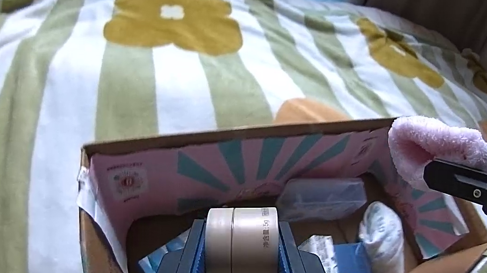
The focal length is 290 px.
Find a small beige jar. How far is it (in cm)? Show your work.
Location: (242, 249)
Endpoints: (204, 246), (278, 246)
Apparent span = 278 − 204 = 74 px
Real span ≈ 2.8 cm
Depth = focal length × real span ÷ apparent span = 290 × 2.8 ÷ 74 = 11.0 cm
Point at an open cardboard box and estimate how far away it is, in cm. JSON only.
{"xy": [129, 155], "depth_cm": 18.2}
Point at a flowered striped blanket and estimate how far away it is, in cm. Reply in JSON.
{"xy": [22, 95], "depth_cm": 25.1}
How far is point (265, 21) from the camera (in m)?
0.543
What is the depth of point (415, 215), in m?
0.279
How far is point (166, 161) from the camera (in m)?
0.197
